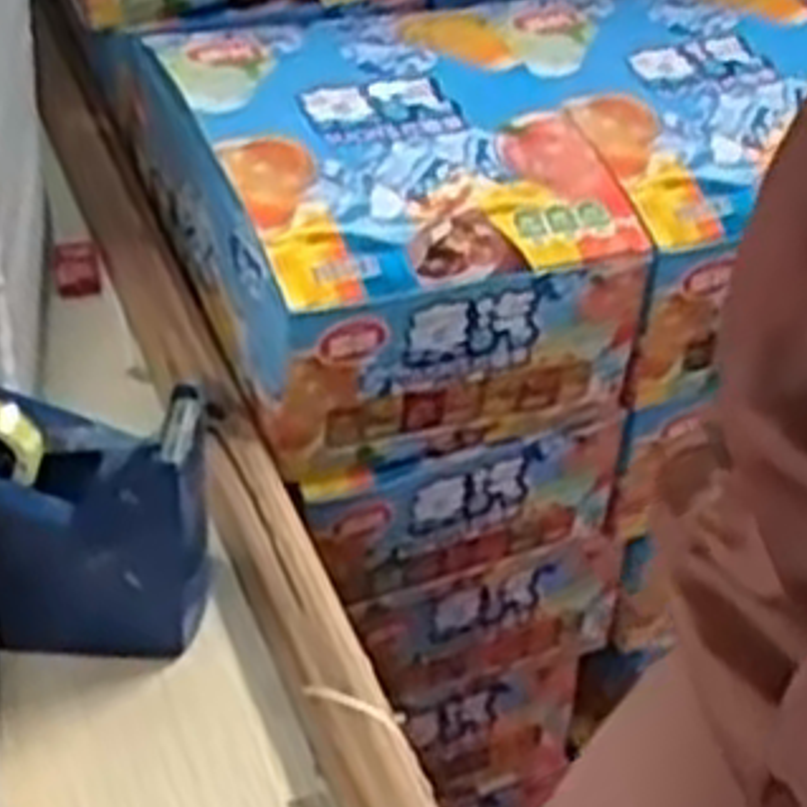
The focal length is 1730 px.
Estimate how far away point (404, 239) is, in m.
0.692
